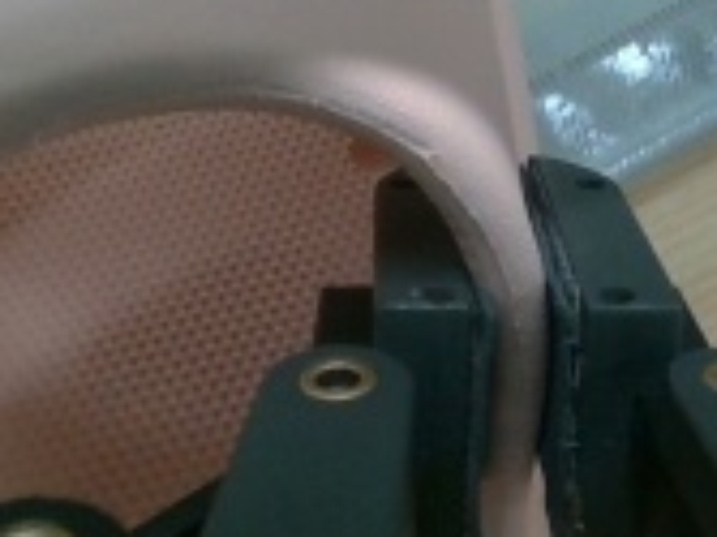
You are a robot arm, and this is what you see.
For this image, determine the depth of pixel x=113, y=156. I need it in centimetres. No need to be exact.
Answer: Around 16 centimetres.
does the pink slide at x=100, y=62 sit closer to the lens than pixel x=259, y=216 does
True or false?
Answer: True.
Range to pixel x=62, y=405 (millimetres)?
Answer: 147 millimetres, roughly.
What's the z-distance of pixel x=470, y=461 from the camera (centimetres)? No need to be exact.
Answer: About 9 centimetres.
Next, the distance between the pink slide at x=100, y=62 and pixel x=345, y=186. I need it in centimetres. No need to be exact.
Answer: They're about 7 centimetres apart.
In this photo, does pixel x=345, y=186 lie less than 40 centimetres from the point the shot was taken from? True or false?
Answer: True.
